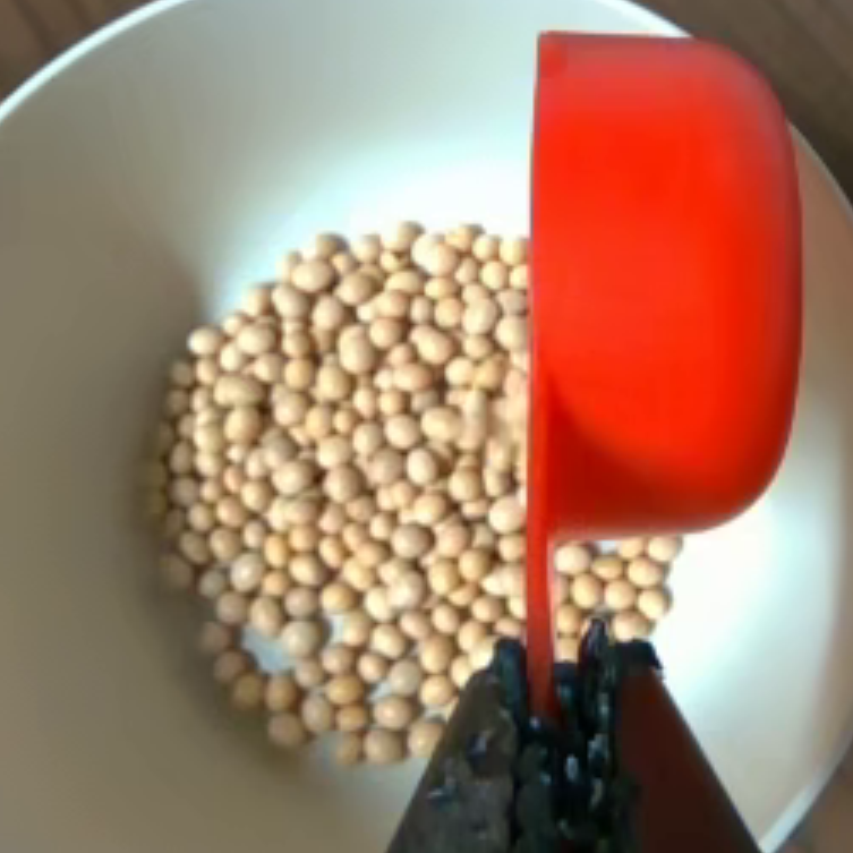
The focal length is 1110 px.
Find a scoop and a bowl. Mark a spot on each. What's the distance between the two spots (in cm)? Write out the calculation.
Scoop: pixel (664, 161), depth ≈ 10.4 cm
Bowl: pixel (293, 107), depth ≈ 21.2 cm
Offset across the image ≈ 6.5 cm
Depth offset = 21.2 − 10.4 = 10.8 cm
Distance = √(offset across the image² + depth offset²) = √(6.5² + 10.8²) = 12.6 cm
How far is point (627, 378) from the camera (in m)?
0.101
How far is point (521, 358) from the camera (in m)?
0.223
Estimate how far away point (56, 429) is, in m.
0.208
